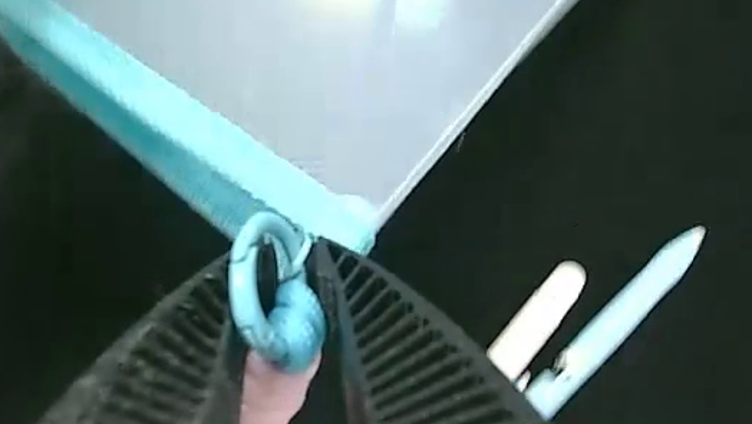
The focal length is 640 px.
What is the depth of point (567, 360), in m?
0.23
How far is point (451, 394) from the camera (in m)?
0.09
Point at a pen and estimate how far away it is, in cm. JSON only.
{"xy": [629, 302], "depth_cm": 23.9}
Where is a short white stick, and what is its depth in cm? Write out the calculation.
Pixel: (536, 318)
Edge pixels: (523, 305), (555, 330)
Size in pixels = sqrt((555 - 523)^2 + (330 - 305)^2) = 41 px
Physical size ≈ 1.4 cm
Distance from the camera = focal length * physical size / size in pixels = 640 * 1.4 / 41 = 21.9 cm
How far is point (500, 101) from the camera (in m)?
0.25
